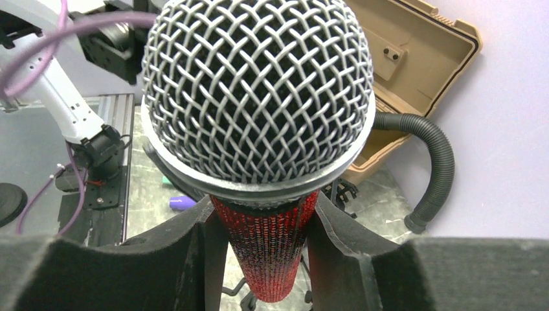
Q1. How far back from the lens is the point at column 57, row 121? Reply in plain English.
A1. I'd say 0.521 m.

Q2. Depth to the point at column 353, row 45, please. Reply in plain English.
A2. I'd estimate 0.062 m.

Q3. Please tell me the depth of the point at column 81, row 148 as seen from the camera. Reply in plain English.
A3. Around 0.548 m.

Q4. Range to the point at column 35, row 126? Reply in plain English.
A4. Around 0.732 m.

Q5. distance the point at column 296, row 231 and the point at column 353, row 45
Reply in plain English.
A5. Estimated: 0.070 m.

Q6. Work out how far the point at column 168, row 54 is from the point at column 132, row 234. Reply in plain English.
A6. About 0.640 m apart.

